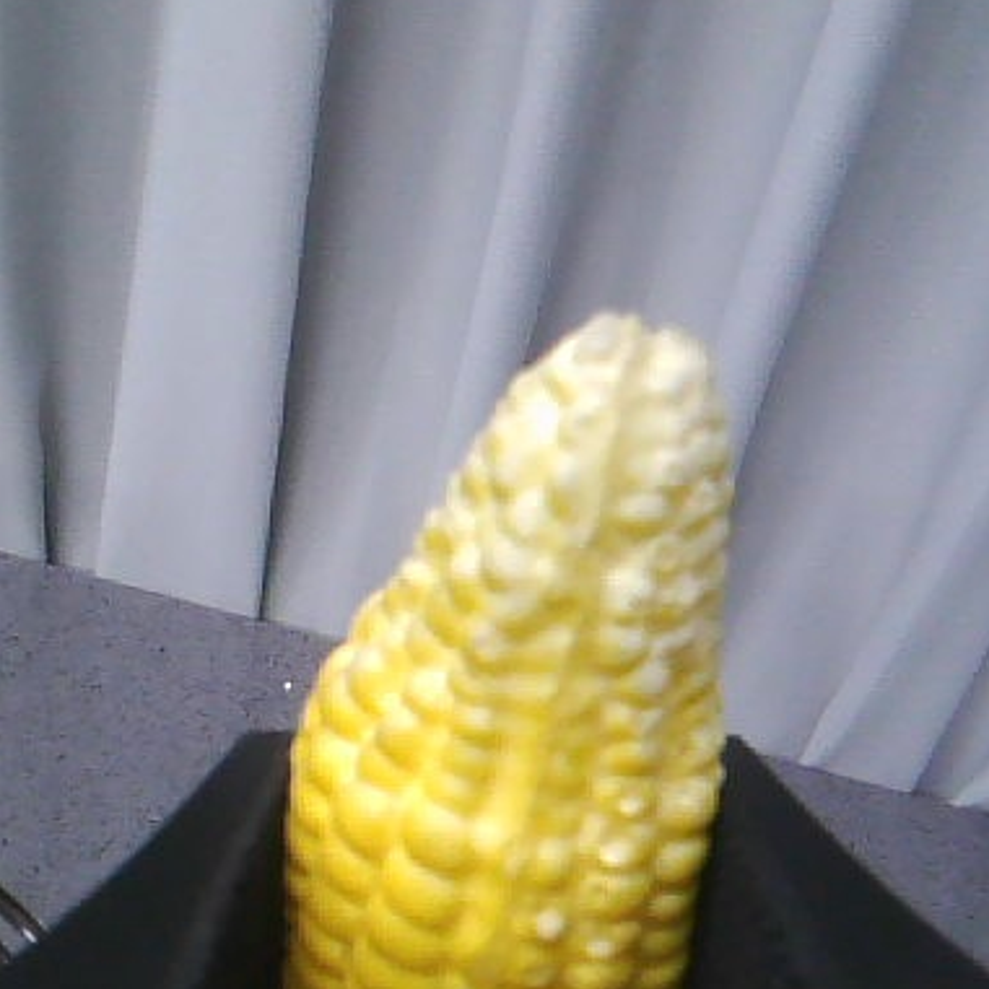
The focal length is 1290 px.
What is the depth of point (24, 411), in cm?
71.7
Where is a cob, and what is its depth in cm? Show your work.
Position in the image: (504, 787)
Endpoints: (301, 731), (718, 769)
Span in pixels = sqrt((718 - 301)^2 + (769 - 731)^2) = 419 px
Physical span ≈ 3.3 cm
Distance from the camera = focal length * physical span / span in pixels = 1290 * 3.3 / 419 = 10.2 cm
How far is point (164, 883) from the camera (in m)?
0.086
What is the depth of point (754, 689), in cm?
76.4
